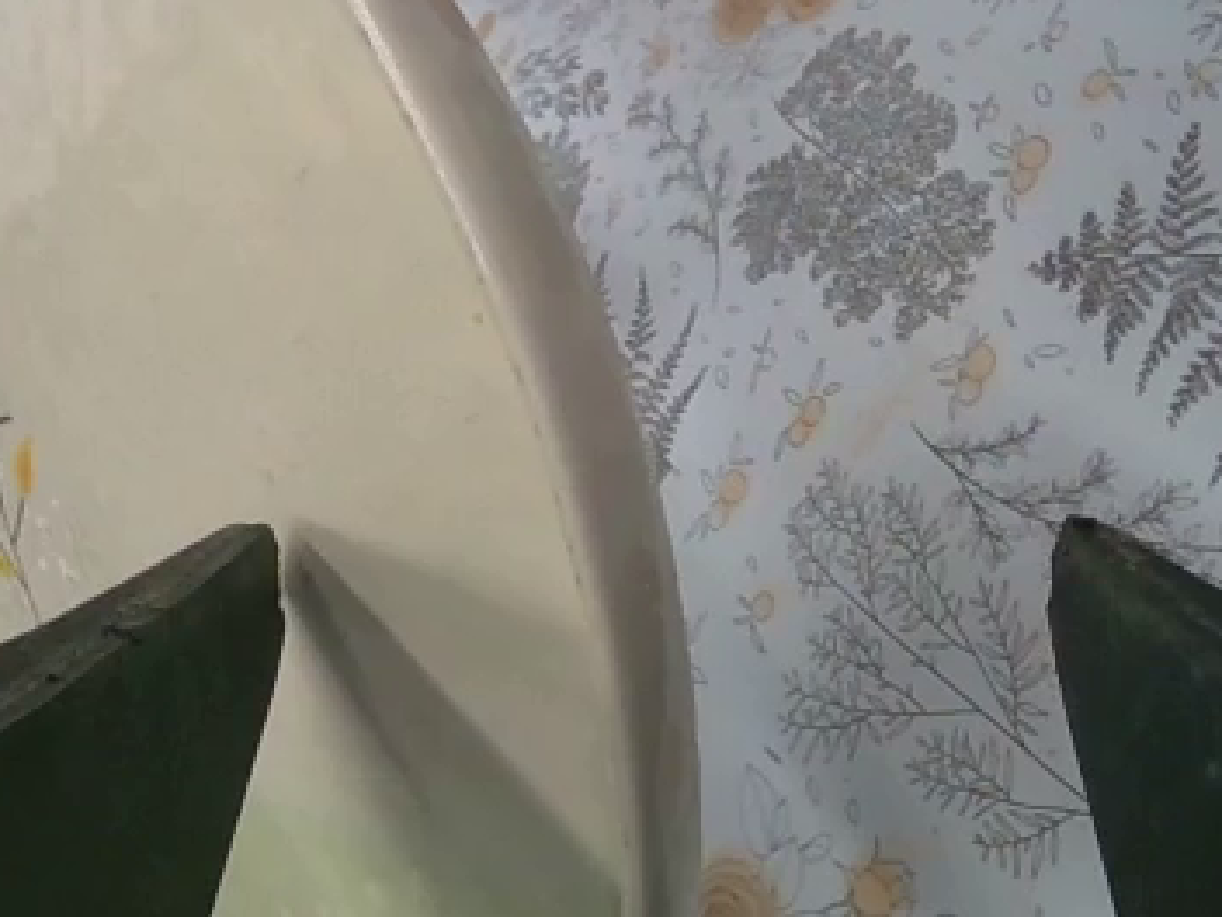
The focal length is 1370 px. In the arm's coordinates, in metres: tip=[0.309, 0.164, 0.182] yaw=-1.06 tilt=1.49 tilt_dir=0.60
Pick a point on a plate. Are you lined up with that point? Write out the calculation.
Plate: at (178, 241)
Spot straight below the gripper: (665, 552)
Gap right in the picture ~ -0.025 m
Gap up in the picture ~ 0.030 m
Picture right, in the arm's axes = (cos(yaw), sin(yaw)) = (cos(-1.06), sin(-1.06)) = (0.489, -0.872)
Picture up, in the arm's axes = (-sin(yaw), cos(yaw)) = (0.872, 0.489)
Move = gap right * picture right + gap up * picture up = -0.025 * (0.489, -0.872) + 0.030 * (0.872, 0.489) = (0.014, 0.036) m
Goal = tip + move = (0.309, 0.164) + (0.014, 0.036) = (0.323, 0.200) m
Length of the move = sqrt(0.014**2 + 0.036**2) = 0.039 m
Lined up (within 0.02 m)? 0.039 >= 0.02, so no
